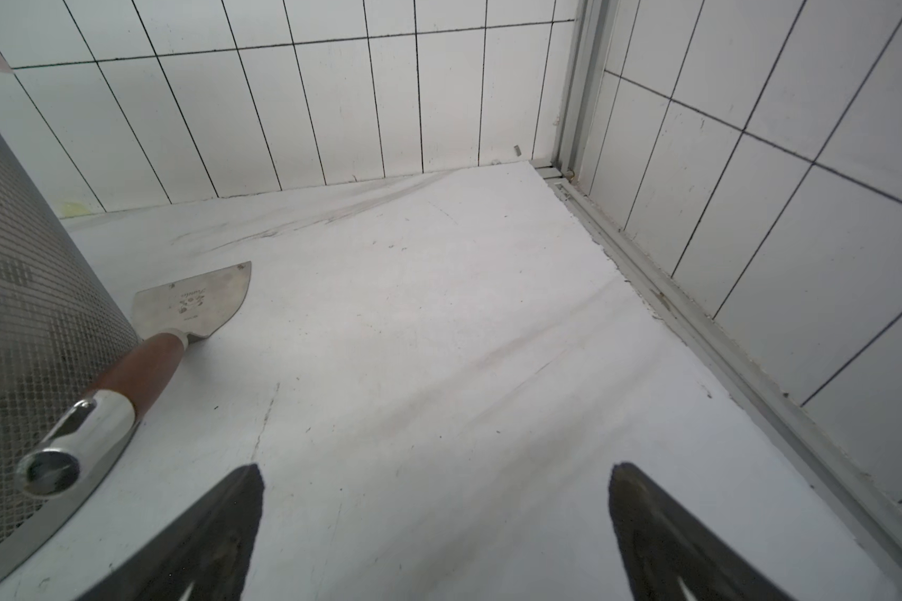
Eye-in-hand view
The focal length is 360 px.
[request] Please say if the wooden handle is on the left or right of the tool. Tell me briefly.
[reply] My answer: left.
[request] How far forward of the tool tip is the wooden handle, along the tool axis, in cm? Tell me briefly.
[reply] 8.8 cm in the pointing direction.
